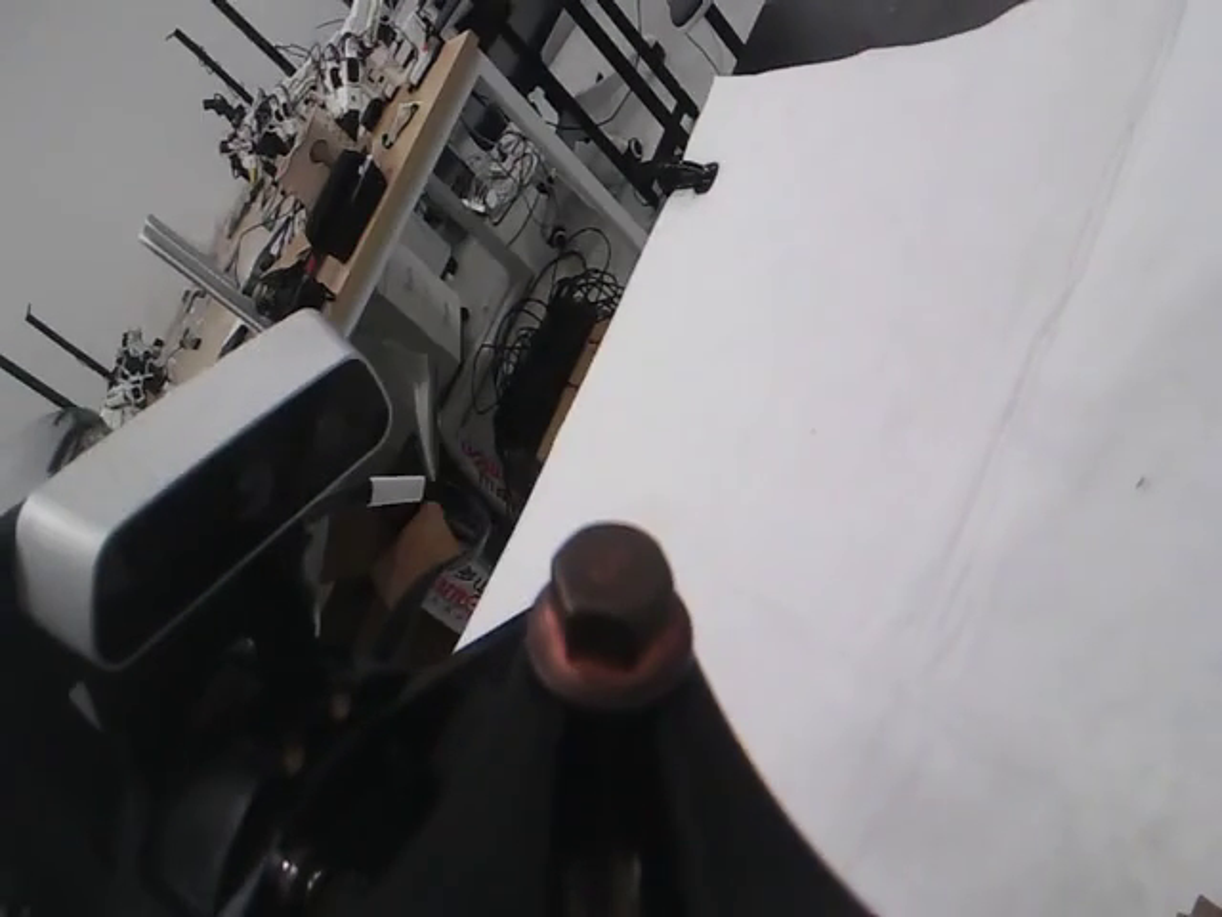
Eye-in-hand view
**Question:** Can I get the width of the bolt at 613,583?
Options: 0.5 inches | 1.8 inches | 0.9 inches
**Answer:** 0.5 inches

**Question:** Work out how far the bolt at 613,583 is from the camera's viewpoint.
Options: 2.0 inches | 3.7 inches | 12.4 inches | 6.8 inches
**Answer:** 3.7 inches

